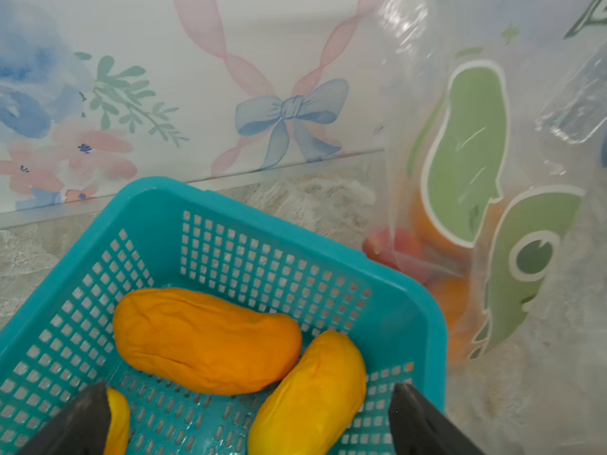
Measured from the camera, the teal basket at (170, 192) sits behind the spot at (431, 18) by 4 inches.
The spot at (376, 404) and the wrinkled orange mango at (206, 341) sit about 5 inches from each other.
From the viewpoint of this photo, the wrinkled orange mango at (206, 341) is 10 inches away.
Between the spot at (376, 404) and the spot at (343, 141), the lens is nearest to the spot at (376, 404).
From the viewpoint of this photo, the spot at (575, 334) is 16 inches away.
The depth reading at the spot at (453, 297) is 11 inches.
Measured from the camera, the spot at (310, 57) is 15 inches away.
